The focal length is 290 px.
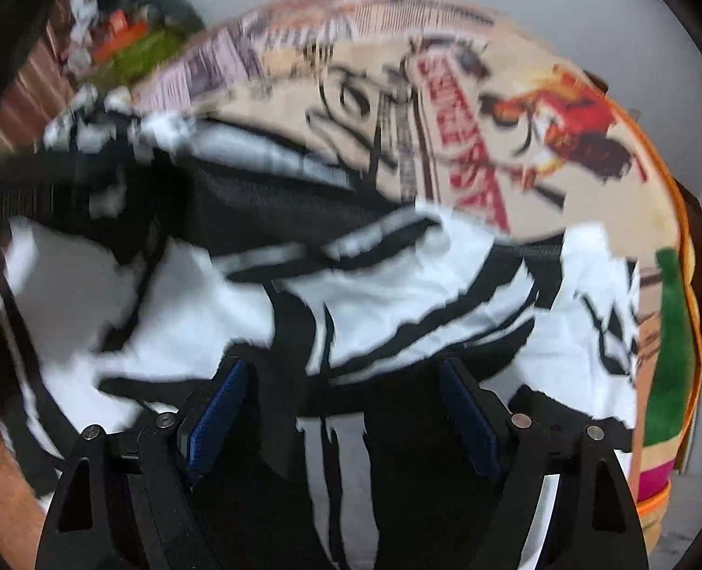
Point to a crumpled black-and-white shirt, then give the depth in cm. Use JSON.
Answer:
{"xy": [396, 297], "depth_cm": 13.5}

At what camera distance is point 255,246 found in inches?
5.25

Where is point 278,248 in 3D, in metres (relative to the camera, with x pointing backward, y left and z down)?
(-0.134, 0.035, -0.018)

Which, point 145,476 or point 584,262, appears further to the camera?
point 584,262

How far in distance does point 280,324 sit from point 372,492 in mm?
86

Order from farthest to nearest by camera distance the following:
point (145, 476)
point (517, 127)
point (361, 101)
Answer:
point (361, 101) → point (517, 127) → point (145, 476)

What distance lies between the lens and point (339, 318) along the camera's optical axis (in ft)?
0.432

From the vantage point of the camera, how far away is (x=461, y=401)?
8.8 centimetres

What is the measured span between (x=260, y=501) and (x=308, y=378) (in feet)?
0.199

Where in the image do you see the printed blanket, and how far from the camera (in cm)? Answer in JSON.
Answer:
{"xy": [512, 135], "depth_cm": 19.5}

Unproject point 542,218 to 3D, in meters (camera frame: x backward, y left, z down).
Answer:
(-0.165, -0.135, -0.047)

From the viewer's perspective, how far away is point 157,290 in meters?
0.133

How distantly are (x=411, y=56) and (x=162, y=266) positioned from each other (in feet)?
1.129

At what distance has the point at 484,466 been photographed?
64mm

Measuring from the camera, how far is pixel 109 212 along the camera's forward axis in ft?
0.408

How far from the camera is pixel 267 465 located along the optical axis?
0.099 metres

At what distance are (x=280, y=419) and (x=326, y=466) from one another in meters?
0.028

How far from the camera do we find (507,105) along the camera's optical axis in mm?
204

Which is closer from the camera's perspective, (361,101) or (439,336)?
(439,336)
